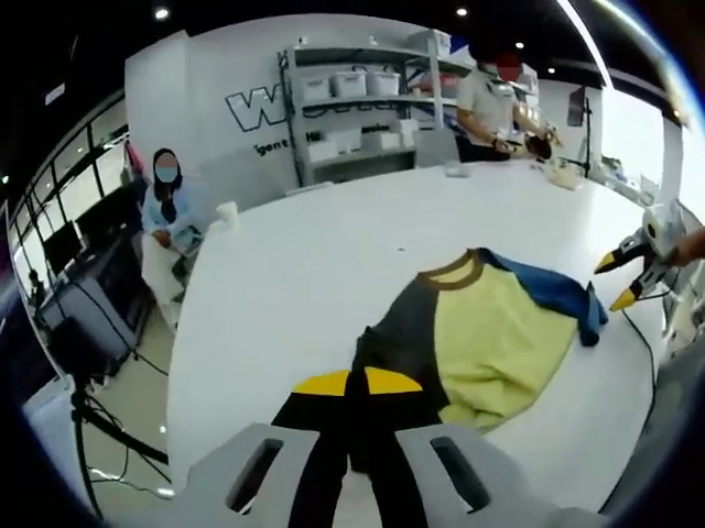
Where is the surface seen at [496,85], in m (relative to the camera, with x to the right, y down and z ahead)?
(0.899, -1.151, 0.970)

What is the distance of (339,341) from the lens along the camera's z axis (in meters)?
0.303

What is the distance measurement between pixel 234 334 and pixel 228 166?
916mm

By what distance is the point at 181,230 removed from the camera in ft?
4.344

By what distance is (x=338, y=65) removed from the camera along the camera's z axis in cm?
192.4

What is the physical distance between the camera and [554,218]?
533mm

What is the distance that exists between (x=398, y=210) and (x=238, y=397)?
1.921ft

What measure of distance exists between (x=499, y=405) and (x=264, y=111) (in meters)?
2.678

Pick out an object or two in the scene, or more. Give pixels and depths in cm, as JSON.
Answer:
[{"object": "garment", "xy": [490, 336], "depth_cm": 26.0}]

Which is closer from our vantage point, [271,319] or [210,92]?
[271,319]

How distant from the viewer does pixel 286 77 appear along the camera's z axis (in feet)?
5.706

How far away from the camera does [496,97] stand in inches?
40.55

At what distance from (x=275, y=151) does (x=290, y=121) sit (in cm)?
35.6

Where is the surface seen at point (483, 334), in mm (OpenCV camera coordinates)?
(166, 94, 265)

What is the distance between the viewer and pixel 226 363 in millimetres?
278

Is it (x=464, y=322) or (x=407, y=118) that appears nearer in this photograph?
(x=464, y=322)

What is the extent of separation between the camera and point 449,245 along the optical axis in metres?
0.465
